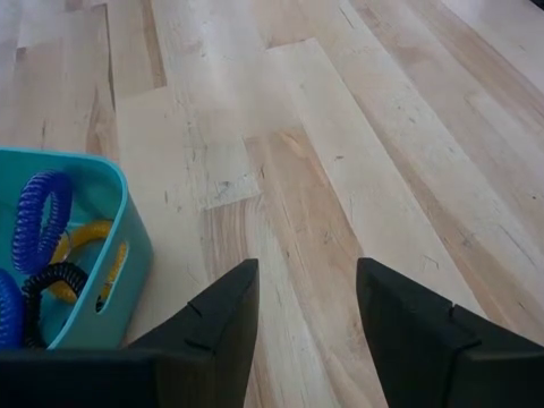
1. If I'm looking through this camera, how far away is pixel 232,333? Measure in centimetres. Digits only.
6.7
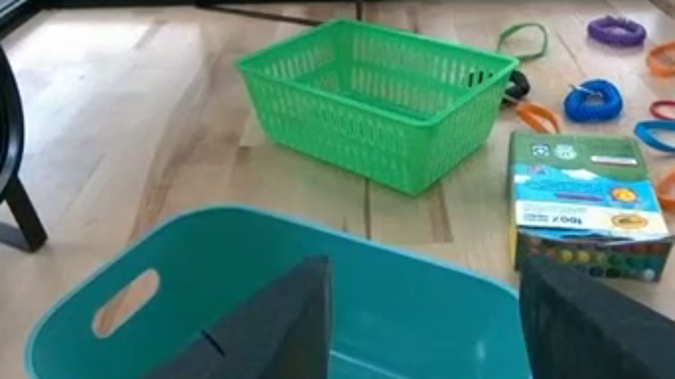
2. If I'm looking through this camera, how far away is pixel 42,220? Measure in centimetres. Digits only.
37.4
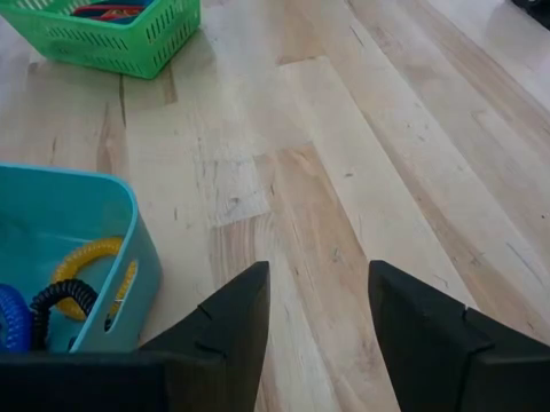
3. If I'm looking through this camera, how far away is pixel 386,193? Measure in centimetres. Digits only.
23.1
